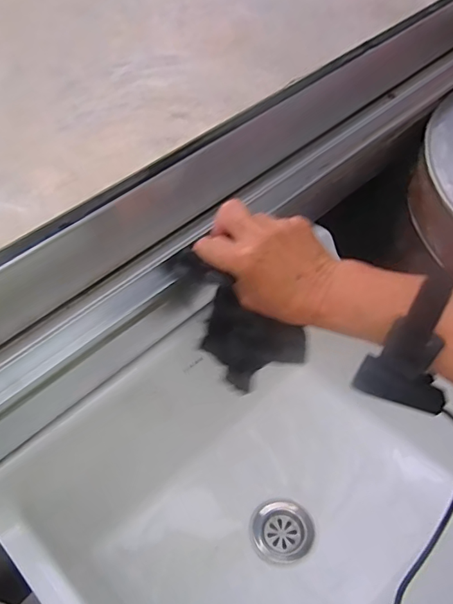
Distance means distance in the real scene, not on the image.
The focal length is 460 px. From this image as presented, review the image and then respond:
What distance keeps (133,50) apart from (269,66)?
686mm

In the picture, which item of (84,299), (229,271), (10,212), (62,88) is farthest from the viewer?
(62,88)

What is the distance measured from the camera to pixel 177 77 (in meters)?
2.312

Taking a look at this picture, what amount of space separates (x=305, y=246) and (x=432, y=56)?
0.544 m

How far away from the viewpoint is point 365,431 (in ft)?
2.084

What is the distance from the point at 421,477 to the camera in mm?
612

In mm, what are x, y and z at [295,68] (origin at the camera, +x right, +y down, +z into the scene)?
(300, -1014, 2269)

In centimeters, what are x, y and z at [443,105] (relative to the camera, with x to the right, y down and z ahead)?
(28.5, -25.1, 67.4)

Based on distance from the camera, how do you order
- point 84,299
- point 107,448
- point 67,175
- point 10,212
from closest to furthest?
point 84,299, point 107,448, point 10,212, point 67,175

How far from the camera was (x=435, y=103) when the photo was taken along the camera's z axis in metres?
0.693

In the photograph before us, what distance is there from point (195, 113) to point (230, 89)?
12.76 inches

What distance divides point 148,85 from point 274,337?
2.126m

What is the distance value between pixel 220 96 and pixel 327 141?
69.40 inches

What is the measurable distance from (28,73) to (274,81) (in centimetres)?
117.6

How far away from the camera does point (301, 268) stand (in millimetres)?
378

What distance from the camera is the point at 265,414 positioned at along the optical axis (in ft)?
2.109

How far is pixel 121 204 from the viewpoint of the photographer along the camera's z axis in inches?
20.82

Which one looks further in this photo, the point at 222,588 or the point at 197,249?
the point at 222,588

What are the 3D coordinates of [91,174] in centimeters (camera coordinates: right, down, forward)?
(-50.7, -45.2, 176.7)

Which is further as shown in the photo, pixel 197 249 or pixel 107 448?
pixel 107 448

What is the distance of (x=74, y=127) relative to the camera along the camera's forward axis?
6.432 ft

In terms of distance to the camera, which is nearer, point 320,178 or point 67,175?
point 320,178

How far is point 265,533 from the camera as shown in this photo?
24.38 inches
